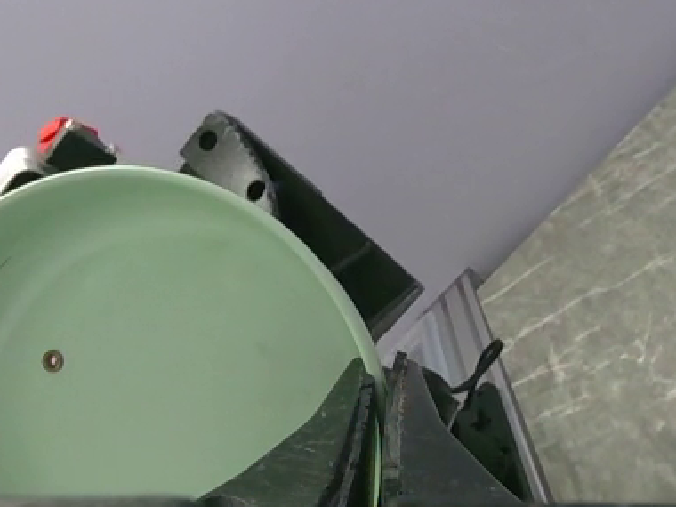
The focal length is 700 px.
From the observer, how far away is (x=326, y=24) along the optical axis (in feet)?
2.273

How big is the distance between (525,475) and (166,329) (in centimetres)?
46.8

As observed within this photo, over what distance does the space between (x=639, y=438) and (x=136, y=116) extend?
1.840ft

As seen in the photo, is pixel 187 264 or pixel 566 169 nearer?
pixel 187 264

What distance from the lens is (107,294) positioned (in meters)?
0.159

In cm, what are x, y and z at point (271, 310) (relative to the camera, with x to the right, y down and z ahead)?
(-1.4, 1.2, 15.0)

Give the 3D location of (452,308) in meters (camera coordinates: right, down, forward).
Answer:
(0.135, 0.065, 0.809)

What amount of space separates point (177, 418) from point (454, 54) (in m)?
0.615

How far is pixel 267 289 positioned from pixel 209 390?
0.028 m

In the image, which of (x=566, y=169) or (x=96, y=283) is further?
(x=566, y=169)

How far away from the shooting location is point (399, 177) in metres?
0.766

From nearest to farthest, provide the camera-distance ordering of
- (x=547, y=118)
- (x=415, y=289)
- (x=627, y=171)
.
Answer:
(x=415, y=289) → (x=627, y=171) → (x=547, y=118)

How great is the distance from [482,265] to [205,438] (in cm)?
68.9

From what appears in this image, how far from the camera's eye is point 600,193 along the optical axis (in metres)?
0.694

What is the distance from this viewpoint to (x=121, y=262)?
15.7cm

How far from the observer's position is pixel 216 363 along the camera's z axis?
0.157 metres

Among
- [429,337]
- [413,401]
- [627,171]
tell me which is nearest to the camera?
[413,401]

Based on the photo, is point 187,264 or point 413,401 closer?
point 413,401

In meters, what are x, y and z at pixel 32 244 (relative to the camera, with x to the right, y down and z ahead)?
(-0.064, -0.002, 0.155)

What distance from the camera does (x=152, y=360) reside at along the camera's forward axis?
16.0 centimetres

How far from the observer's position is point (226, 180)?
0.252m

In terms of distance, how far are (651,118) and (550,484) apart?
38.8cm

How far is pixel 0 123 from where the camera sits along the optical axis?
2.423ft
